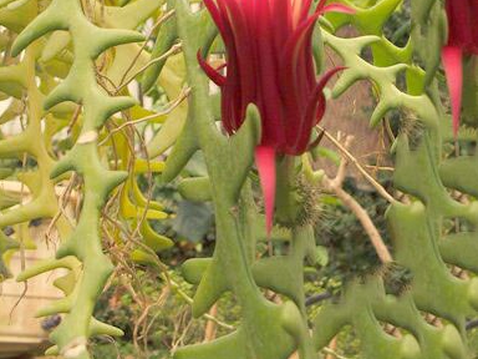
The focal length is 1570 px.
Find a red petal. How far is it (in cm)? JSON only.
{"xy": [267, 180], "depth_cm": 63.1}
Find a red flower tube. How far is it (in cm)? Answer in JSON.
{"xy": [270, 43], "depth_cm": 64.4}
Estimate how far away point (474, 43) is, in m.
0.709
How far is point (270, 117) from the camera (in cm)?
64.4
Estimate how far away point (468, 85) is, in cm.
72.0
